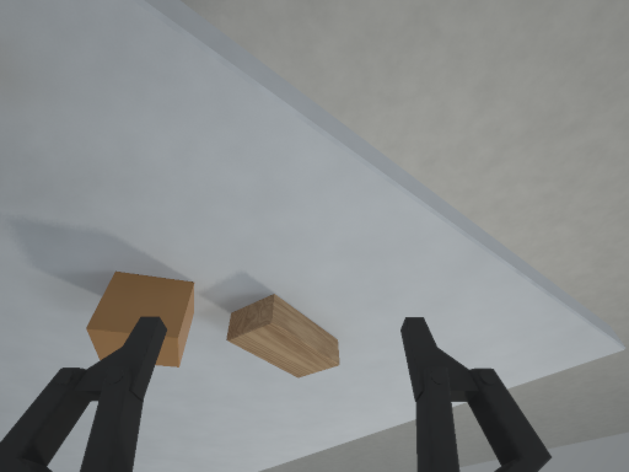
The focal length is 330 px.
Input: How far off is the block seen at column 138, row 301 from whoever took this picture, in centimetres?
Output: 22.8
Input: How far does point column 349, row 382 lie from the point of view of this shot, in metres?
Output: 0.398
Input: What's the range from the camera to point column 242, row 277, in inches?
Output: 9.7
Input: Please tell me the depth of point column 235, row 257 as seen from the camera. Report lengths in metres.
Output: 0.232
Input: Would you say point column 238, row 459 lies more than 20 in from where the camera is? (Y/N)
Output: Y
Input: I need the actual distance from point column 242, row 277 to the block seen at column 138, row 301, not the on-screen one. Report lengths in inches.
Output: 2.8
